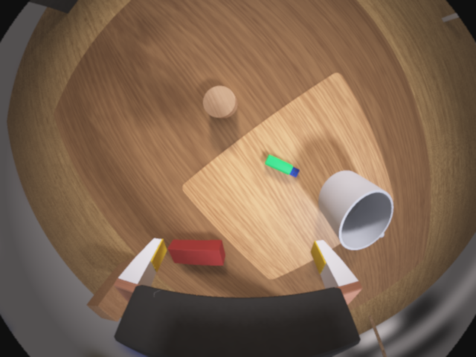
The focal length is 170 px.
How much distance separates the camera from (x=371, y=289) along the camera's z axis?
313mm

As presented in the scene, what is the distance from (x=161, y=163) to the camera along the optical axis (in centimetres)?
24.8

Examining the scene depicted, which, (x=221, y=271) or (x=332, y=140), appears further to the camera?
(x=221, y=271)

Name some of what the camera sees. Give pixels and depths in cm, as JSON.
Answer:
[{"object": "cylinder", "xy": [220, 102], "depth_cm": 18.7}, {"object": "mug", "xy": [362, 215], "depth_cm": 21.7}, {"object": "block", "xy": [197, 252], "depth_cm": 26.0}, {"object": "plug", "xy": [281, 166], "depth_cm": 22.1}]

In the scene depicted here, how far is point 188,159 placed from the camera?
242mm

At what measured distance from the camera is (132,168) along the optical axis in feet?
0.840

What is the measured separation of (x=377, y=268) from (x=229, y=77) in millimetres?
521

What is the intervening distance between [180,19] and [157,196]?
0.975 ft

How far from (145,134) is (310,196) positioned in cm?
27.4

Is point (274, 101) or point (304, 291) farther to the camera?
point (304, 291)

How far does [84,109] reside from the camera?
228mm

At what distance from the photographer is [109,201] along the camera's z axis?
0.942 feet

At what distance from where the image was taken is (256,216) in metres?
0.260

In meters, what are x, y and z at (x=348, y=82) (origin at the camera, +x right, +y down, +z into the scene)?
(0.158, -0.139, 0.183)

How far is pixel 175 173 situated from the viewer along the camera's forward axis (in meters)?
0.250

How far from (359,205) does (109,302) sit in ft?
5.351

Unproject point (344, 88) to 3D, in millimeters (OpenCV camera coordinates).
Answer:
(152, -129, 186)
